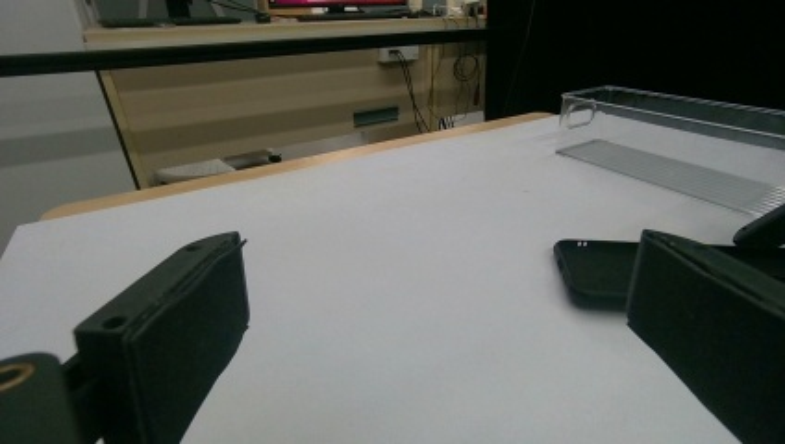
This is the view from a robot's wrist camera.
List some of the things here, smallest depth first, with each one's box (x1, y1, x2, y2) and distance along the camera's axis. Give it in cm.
- black plastic object: [74, 233, 250, 442], 7.0 cm
- black plastic object: [628, 231, 785, 442], 8.3 cm
- black smartphone: [554, 239, 785, 311], 27.7 cm
- clear plastic container: [557, 87, 785, 216], 35.6 cm
- black plastic object: [98, 17, 241, 28], 142.7 cm
- white power outlet: [378, 46, 418, 63], 161.1 cm
- black cable: [454, 44, 481, 118], 180.8 cm

